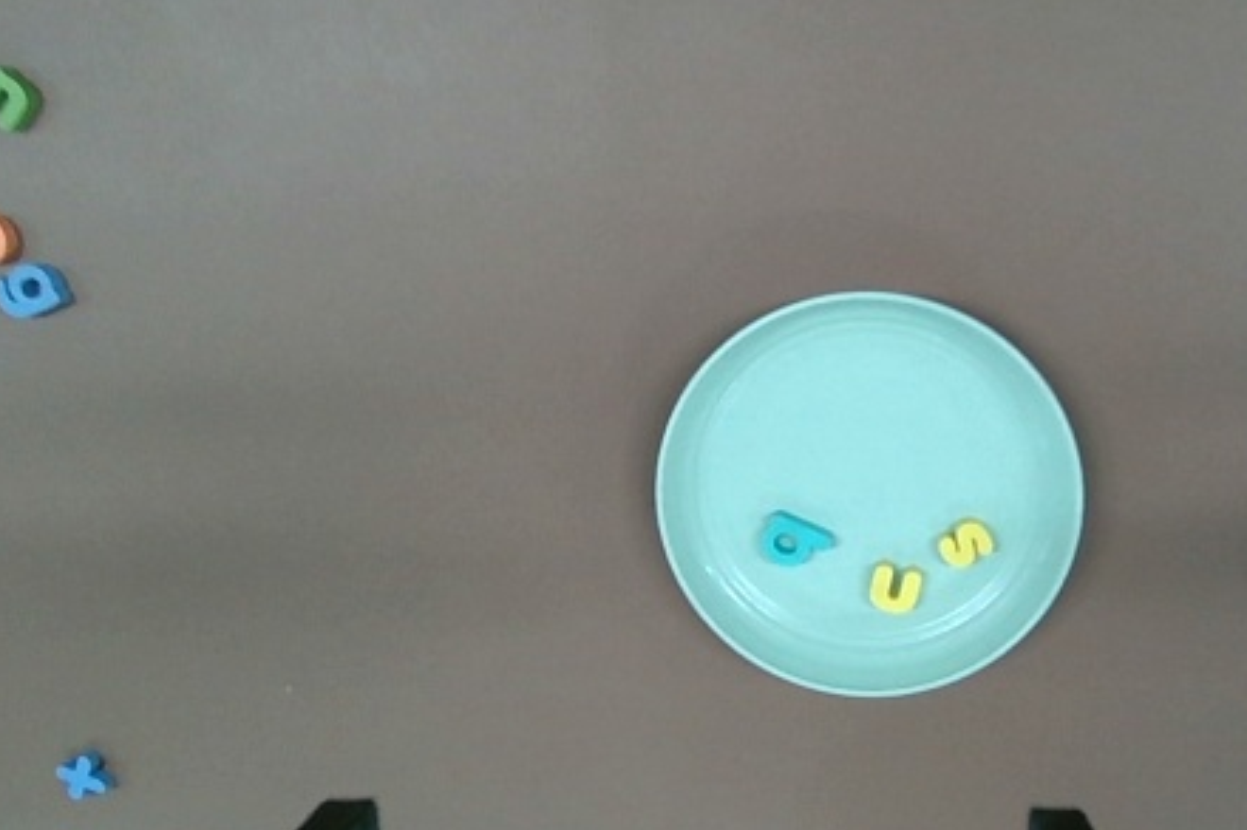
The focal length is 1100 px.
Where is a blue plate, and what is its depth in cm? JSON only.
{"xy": [865, 429], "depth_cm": 52.5}
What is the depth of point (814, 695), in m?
0.567
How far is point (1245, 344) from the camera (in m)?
0.498
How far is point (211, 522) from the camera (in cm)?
57.7
